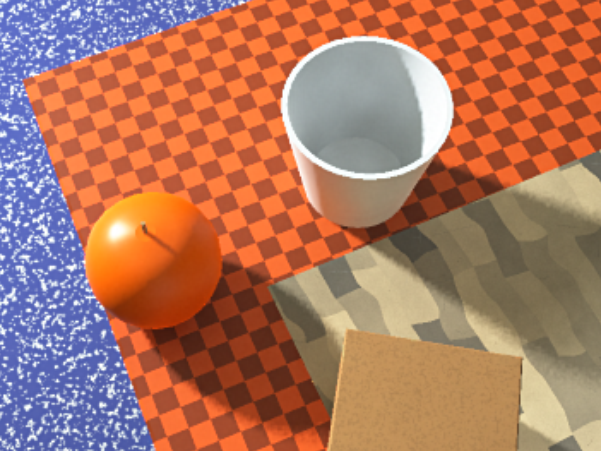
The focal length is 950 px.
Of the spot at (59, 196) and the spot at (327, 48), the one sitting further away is the spot at (59, 196).
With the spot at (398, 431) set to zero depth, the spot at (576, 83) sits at 17.7 centimetres.
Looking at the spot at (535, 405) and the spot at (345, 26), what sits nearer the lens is the spot at (535, 405).
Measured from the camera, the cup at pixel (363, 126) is 56.9 centimetres away.
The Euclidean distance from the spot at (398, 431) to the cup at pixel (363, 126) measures 20.8 centimetres.
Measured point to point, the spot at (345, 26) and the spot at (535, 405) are 26.7 centimetres apart.
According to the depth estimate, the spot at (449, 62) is 60.9 centimetres from the camera.
